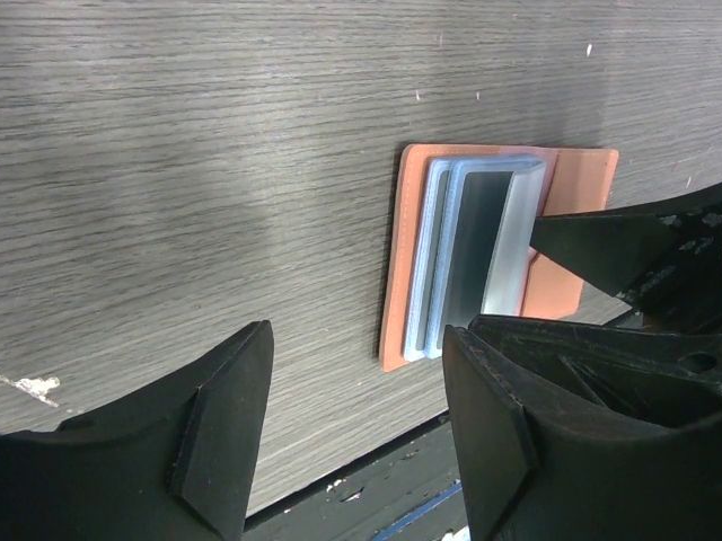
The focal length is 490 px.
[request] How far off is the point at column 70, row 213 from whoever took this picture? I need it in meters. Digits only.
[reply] 0.138
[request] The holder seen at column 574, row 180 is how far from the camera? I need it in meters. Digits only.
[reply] 0.263
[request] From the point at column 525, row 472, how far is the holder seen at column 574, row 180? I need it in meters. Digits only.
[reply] 0.224
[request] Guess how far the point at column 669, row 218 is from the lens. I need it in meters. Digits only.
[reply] 0.217
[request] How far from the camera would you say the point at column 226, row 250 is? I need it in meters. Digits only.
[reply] 0.169
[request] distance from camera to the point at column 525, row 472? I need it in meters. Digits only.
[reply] 0.074
